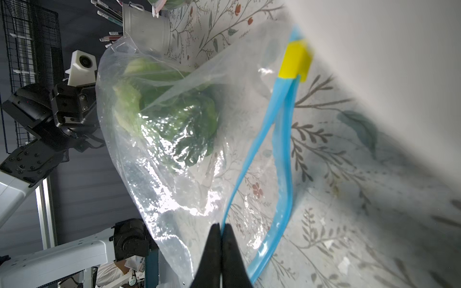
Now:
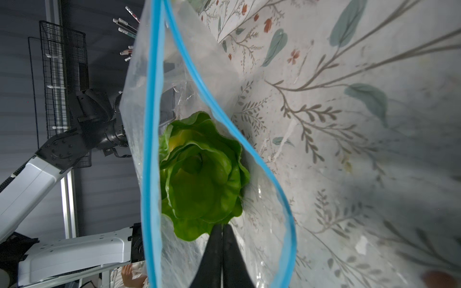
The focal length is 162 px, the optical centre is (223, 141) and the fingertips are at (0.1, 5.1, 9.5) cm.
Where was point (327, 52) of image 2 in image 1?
[322, 74]
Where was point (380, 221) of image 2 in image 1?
[363, 246]
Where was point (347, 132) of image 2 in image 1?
[336, 157]
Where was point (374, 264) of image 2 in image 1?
[354, 284]
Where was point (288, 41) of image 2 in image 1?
[282, 54]
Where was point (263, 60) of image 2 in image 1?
[255, 68]
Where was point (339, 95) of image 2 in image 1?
[331, 119]
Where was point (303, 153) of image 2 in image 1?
[293, 170]
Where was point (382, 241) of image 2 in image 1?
[363, 264]
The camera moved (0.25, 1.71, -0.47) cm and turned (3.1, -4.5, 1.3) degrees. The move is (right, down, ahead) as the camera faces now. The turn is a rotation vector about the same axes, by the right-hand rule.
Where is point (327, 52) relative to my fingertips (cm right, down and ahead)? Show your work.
Same point in image 1: (322, 74)
Lens distortion: small
With the camera's turn undone = (322, 74) rotated by (-3.1, 4.5, -1.3) degrees = (336, 78)
Parallax in y = 78 - 52 = 26 px
Pixels from centre = 78 - 141 = -63 px
Depth = (focal length × move down - pixels from centre × move ahead) / parallax = (162 × 1.71 - (-63) × (-0.47)) / 26 = (277.02 - 29.61) / 26 = 247.41 / 26 = 9.5 cm
Right of the camera ≈ 6.2 cm
Down from the camera ≈ -4.9 cm
Offset = (right, down, depth) - fingertips = (6.2, -4.9, 9.5) - (0.1, 5.1, 9.5) = (6.1, -10.0, 0.0) cm
Between the fingers? no
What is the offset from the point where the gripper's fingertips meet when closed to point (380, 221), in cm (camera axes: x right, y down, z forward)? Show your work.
Same point in image 1: (363, 246)
Lens distortion: small
With the camera's turn undone = (363, 246) rotated by (-3.1, 4.5, -1.3) degrees = (396, 264)
Parallax in y = 264 - 221 = 43 px
Pixels from centre = 264 - 141 = 123 px
Depth = (focal length × move down - pixels from centre × move ahead) / parallax = (162 × 1.71 - 123 × (-0.47)) / 43 = (277.02 - (-57.81)) / 43 = 334.83 / 43 = 7.8 cm
Right of the camera ≈ 7.6 cm
Down from the camera ≈ 3.6 cm
Offset = (right, down, depth) - fingertips = (7.6, 3.6, 7.8) - (0.1, 5.1, 9.5) = (7.5, -1.5, -1.7) cm
Between the fingers? no
